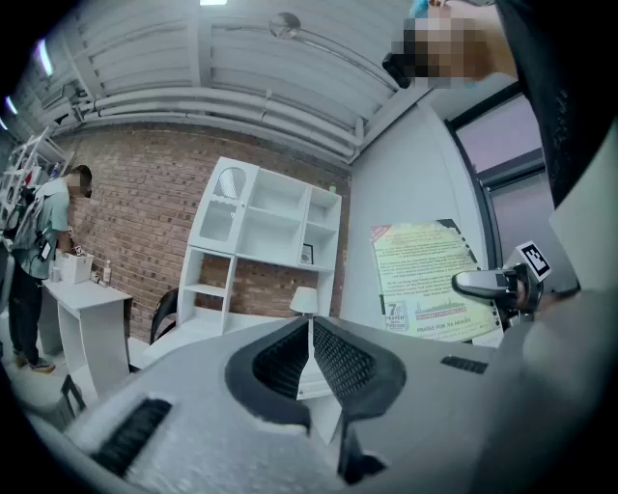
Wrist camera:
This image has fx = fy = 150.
Give me the range from the camera to pixel (425,291). Tell me briefly. About 15.7 centimetres from the camera.
Kindly provide the distance between pixel (425,291) and pixel (410,303). Tell me briefly. Somewhere around 2.6 centimetres.
closest to cam between pixel (386,159) and pixel (216,324)? Tell me briefly. Pixel (216,324), I think.
depth of pixel (320,241)
Tell me briefly. The camera is 130.6 centimetres from pixel (320,241).
Can you see whether pixel (410,303) or pixel (388,345) is farther from the camera? Tell me briefly. Looks like pixel (410,303).
